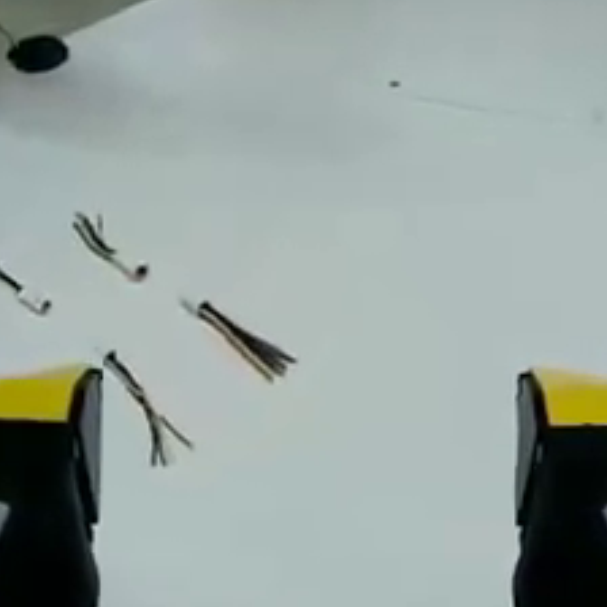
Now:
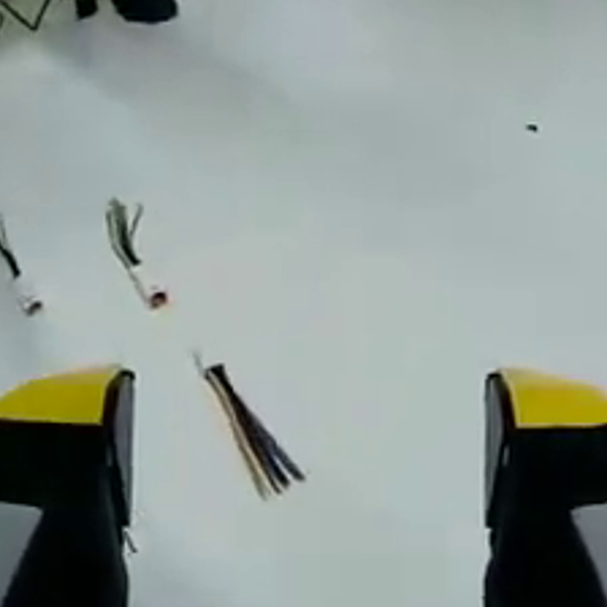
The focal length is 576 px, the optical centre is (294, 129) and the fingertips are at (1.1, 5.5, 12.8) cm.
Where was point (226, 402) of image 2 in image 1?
[221, 327]
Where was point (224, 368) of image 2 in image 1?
[209, 303]
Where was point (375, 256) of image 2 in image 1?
[299, 205]
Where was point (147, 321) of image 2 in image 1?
[135, 293]
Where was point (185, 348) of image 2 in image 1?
[175, 301]
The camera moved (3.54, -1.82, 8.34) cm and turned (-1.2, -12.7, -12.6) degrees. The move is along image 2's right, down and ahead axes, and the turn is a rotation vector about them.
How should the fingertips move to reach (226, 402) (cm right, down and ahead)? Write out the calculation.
Match in image 1: (221, 327)
Lens distortion: too large to triangulate
Depth by eye ~ 23.6 cm
Right of the camera ~ -3.1 cm
Down from the camera ~ 12.2 cm
Offset = (right, down, depth) - fingertips = (-3.1, 12.2, 23.6) - (1.1, 5.5, 12.8) = (-4.2, 6.7, 10.8) cm
Between the fingers? no
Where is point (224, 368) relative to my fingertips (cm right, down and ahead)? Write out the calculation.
Match in image 1: (209, 303)
Lens distortion: too large to triangulate
Depth by eye ~ 25.2 cm
Right of the camera ~ -3.3 cm
Down from the camera ~ 11.2 cm
Offset = (right, down, depth) - fingertips = (-3.3, 11.2, 25.2) - (1.1, 5.5, 12.8) = (-4.4, 5.7, 12.4) cm
Between the fingers? no
